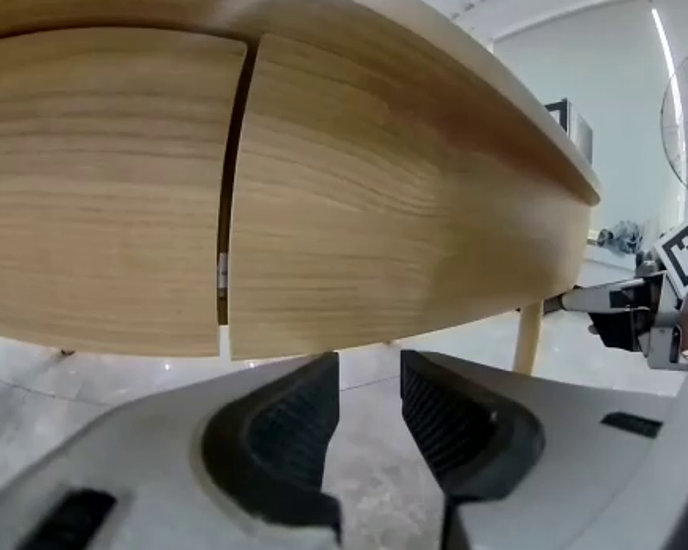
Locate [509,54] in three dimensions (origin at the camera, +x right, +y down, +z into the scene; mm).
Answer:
(1728, -2269, 1460)

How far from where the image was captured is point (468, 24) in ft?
5.102

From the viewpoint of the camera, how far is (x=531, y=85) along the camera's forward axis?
1391mm

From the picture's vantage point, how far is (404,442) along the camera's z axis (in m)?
0.384

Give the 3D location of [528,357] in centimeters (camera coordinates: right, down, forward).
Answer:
(29.4, 14.6, 31.9)

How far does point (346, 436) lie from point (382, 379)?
183 mm

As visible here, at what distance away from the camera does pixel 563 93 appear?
1170 mm

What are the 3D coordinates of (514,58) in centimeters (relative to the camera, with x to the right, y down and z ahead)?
(174.2, -217.0, 143.6)

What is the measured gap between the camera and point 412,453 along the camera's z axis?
1.192 ft

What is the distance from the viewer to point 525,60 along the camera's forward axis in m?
1.345

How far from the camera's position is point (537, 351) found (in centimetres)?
71.1

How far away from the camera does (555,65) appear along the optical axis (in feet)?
3.682

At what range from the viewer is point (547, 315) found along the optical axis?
100.4 centimetres
